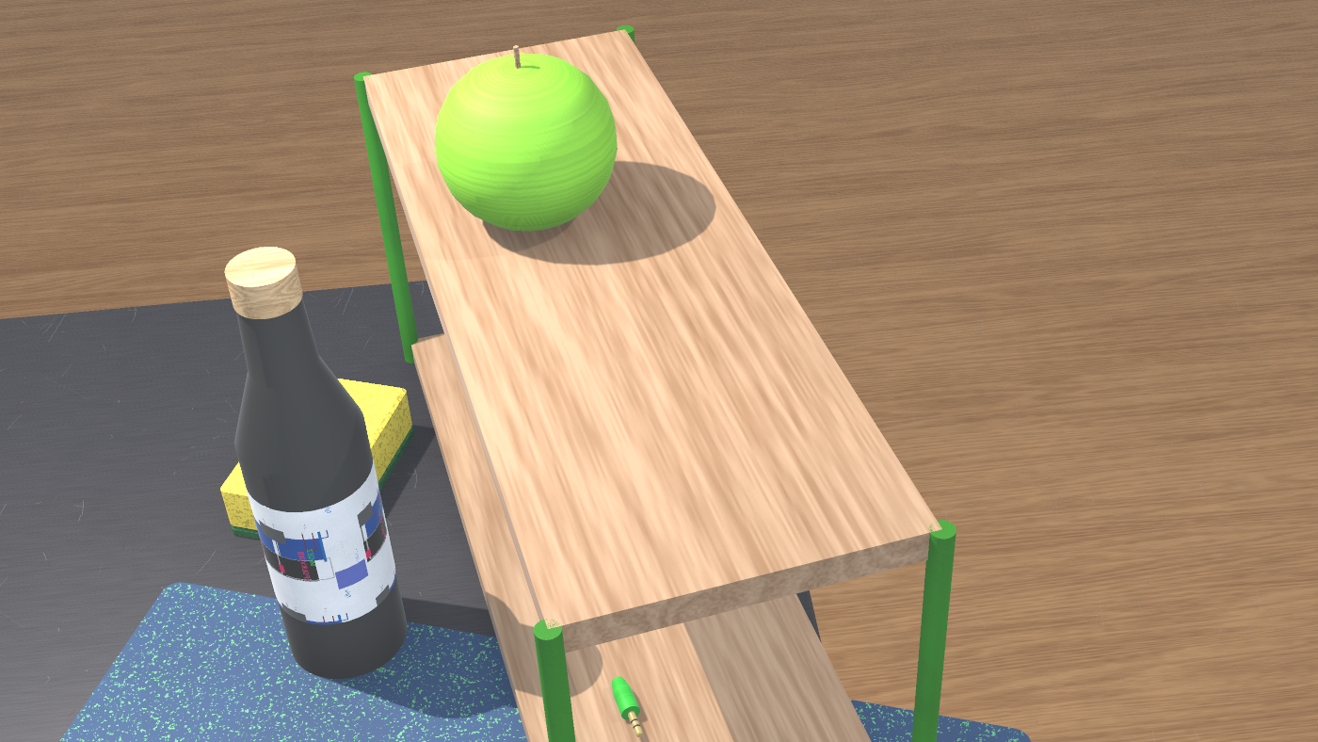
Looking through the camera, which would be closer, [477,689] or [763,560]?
[763,560]

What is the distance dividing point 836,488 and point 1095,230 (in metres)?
2.208

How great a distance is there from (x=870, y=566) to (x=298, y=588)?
307mm

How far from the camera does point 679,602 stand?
0.582 metres

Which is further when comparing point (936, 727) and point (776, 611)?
point (776, 611)

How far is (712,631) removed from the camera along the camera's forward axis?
2.660 ft

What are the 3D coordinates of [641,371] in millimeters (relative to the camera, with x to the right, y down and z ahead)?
(-7, 0, 682)

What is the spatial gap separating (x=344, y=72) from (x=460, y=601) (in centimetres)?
256.6

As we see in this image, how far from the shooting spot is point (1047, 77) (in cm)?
311.7

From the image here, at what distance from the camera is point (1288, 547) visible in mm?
2122

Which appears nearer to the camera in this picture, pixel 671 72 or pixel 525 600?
pixel 525 600

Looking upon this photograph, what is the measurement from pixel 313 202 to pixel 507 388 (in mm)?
2297

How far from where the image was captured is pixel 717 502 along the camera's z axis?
24.31 inches

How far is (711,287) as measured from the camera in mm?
726

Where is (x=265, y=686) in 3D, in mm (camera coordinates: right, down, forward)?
(-197, 158, 815)

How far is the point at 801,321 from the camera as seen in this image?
704 millimetres

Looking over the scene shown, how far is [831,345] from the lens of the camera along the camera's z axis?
8.201ft

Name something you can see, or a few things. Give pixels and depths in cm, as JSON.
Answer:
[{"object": "bottle", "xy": [311, 481], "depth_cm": 73.5}]
